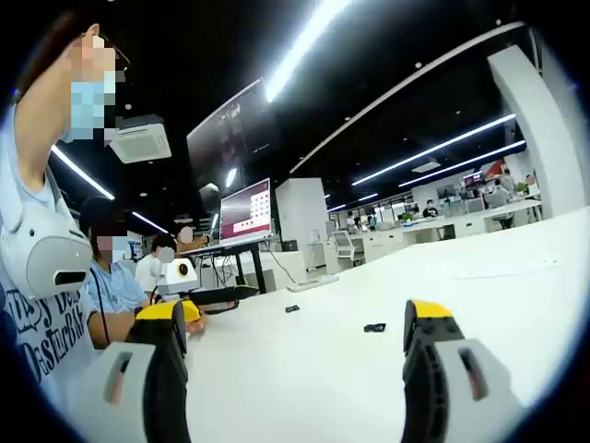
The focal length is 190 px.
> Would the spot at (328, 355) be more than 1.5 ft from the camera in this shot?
No
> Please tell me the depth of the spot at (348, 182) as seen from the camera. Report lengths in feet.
16.7 ft
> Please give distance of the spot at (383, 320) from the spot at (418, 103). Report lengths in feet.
11.4 ft
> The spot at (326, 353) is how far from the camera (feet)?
0.7 ft
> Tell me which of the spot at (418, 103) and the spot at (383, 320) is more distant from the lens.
The spot at (418, 103)
